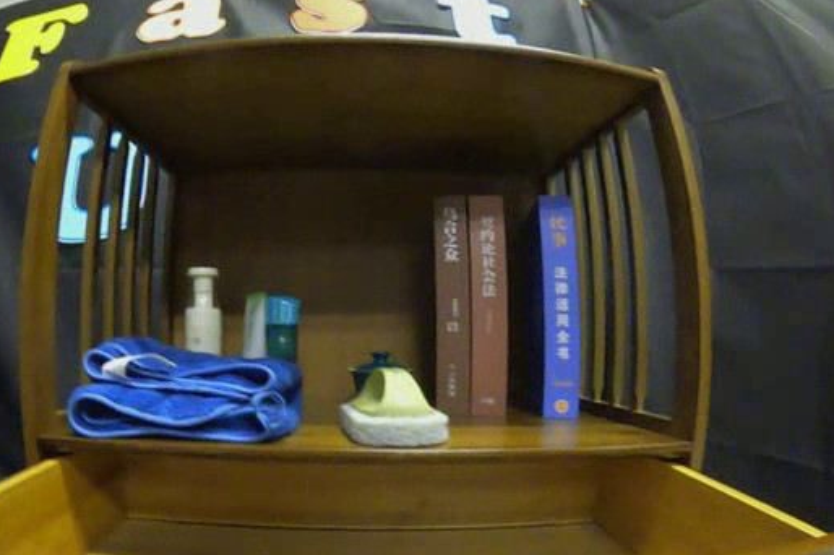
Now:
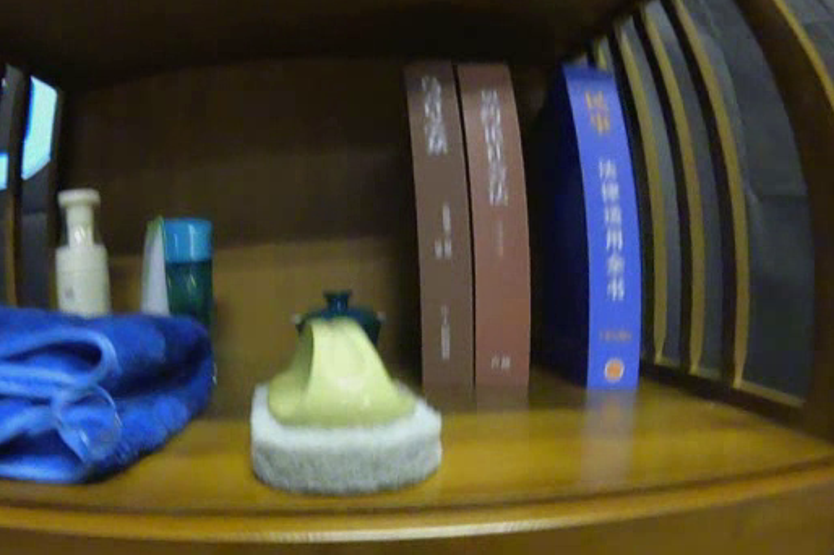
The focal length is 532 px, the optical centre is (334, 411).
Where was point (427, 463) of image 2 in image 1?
[443, 438]
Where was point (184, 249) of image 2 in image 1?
[279, 316]
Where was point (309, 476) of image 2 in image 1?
[384, 437]
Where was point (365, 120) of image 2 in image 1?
[402, 224]
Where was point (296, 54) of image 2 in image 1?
[354, 167]
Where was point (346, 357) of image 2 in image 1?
[403, 387]
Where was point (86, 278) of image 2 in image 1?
[209, 331]
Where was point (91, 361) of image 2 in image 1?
[258, 380]
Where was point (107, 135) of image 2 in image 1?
[210, 216]
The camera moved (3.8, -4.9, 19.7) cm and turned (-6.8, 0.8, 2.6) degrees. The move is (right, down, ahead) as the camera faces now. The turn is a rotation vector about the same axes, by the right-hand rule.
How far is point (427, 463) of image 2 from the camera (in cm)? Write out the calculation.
Match in image 1: (443, 438)
Lens distortion: too large to triangulate
Depth: about 18.9 cm
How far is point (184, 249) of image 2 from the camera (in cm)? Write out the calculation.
Match in image 1: (279, 316)
Lens distortion: too large to triangulate
Depth: about 37.1 cm
